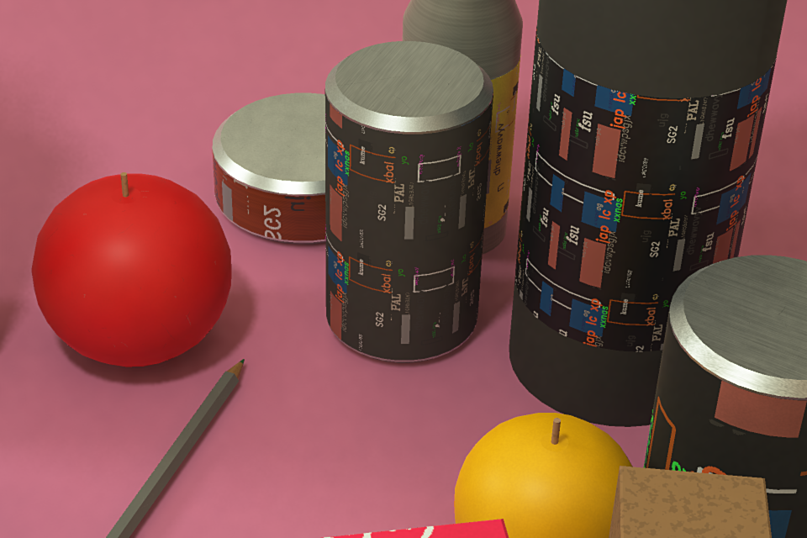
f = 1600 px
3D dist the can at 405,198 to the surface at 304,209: 11.4cm
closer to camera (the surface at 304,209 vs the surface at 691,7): the surface at 691,7
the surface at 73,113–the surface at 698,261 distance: 36.7cm
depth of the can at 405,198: 62.0cm
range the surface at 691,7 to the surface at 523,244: 13.7cm
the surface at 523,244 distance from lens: 63.6cm
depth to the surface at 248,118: 76.1cm
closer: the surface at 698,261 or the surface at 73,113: the surface at 698,261
